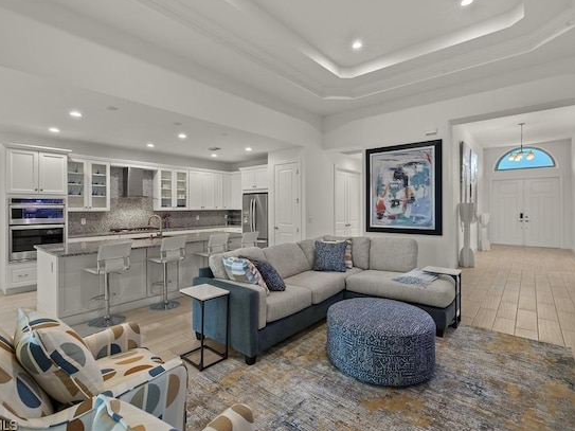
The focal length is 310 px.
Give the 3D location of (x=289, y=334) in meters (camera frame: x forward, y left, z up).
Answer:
(3.02, -0.02, -1.16)

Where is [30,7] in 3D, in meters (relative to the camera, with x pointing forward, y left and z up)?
(2.54, 2.18, 1.76)

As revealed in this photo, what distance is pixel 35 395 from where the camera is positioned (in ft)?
3.67

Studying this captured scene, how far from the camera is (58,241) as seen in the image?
5279 millimetres

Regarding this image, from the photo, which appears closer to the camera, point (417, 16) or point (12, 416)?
point (12, 416)

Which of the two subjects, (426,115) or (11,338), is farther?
(426,115)

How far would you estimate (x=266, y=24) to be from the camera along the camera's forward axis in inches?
126

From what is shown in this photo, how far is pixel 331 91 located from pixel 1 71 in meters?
4.12

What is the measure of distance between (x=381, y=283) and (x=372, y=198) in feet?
7.21

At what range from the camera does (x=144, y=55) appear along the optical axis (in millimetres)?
3280

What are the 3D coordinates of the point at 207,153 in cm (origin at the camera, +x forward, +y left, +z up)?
(672, 178, 138)

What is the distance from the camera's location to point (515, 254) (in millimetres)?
8080

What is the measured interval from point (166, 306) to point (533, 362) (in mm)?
4052

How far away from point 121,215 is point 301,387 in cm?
582

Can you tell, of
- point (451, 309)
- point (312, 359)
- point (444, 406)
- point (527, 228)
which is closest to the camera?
point (444, 406)

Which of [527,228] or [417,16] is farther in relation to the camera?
[527,228]

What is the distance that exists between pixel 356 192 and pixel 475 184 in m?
3.70

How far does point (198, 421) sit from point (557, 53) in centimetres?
531

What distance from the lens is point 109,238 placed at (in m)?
6.00

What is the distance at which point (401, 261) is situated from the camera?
4132 millimetres

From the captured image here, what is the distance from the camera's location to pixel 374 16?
3.31 m

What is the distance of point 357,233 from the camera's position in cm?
773

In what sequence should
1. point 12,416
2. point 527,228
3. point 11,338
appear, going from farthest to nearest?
point 527,228 → point 11,338 → point 12,416
